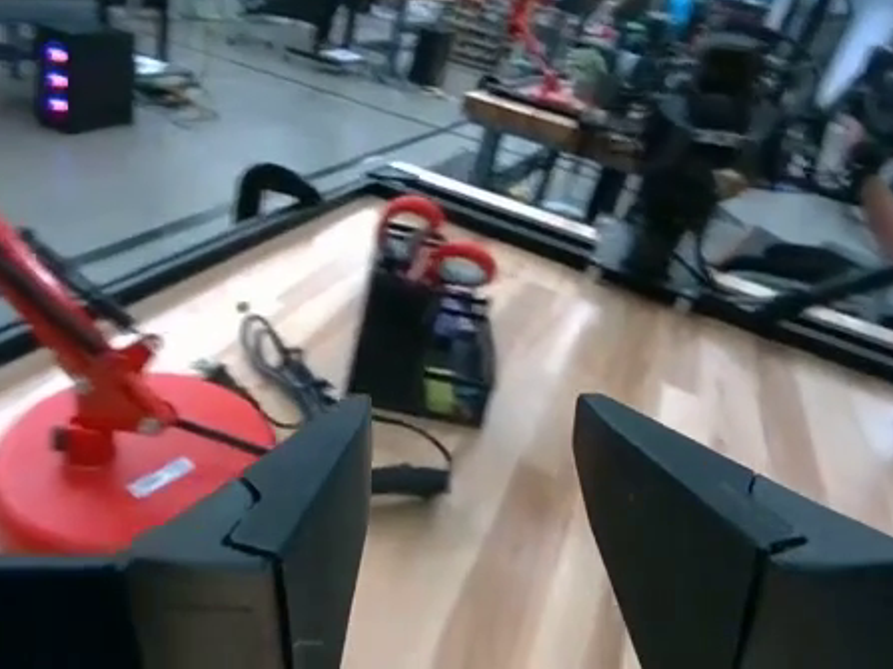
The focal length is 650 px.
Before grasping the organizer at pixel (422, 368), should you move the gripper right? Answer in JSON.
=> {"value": false}
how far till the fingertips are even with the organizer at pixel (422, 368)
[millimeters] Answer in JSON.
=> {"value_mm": 309}
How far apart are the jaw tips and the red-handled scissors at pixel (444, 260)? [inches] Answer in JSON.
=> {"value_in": 11.7}
